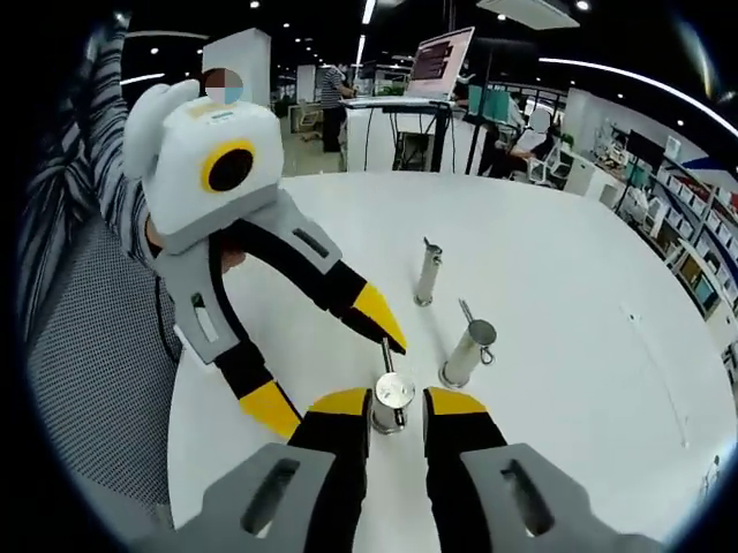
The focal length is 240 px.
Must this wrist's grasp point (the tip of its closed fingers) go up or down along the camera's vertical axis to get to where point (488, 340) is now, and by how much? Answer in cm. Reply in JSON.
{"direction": "up", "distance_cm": 2.7}

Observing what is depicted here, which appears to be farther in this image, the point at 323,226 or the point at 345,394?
the point at 323,226

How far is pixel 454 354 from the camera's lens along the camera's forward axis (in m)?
0.159

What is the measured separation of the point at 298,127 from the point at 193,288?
4.889 m

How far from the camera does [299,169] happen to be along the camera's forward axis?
259.6cm

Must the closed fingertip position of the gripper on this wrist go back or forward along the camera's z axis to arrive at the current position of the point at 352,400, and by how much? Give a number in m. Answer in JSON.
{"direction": "back", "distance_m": 0.028}

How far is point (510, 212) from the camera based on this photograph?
0.409 metres

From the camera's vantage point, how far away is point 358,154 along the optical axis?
1.794 metres

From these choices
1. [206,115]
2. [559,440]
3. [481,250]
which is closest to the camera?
[206,115]

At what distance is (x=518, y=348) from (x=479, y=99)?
175.1 centimetres

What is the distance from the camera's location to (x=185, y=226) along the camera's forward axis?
0.082 m

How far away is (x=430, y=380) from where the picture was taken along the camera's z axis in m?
0.178

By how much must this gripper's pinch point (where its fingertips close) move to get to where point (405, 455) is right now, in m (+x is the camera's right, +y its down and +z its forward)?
(0.011, 0.056, 0.009)

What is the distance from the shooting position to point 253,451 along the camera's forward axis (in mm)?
123

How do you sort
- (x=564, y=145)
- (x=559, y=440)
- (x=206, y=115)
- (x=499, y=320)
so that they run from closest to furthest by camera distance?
(x=206, y=115)
(x=559, y=440)
(x=499, y=320)
(x=564, y=145)

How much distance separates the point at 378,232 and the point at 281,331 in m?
0.184

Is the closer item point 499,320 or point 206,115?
point 206,115

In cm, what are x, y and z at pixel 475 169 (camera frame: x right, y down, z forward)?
(81.9, -99.3, 189.0)

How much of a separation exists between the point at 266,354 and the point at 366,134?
1.922 meters

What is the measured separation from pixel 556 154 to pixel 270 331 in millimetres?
3637

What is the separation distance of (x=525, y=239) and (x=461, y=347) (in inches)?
11.33

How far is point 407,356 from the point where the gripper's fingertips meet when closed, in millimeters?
69

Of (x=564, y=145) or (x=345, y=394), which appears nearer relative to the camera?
(x=345, y=394)

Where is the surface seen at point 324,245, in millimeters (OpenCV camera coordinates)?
(-35, -21, 141)

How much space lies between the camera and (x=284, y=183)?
0.441m

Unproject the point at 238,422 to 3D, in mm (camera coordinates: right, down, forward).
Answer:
(-109, 106, 137)

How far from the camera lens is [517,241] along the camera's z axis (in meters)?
0.336
